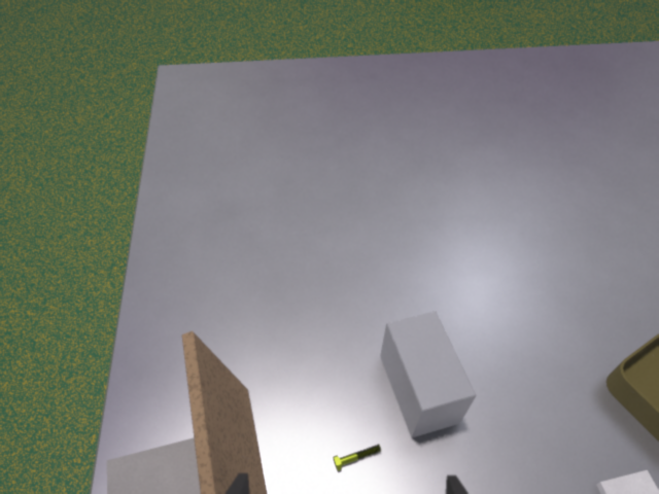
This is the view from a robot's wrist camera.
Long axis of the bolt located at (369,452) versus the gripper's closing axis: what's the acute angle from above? 20 degrees
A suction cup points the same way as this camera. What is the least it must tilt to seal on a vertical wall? 52 degrees
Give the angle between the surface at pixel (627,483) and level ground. 0 degrees
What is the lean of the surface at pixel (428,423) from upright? 0 degrees
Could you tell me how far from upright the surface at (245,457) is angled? 13 degrees
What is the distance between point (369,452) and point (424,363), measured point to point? 6.3 cm
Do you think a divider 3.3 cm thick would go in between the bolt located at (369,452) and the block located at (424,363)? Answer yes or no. no
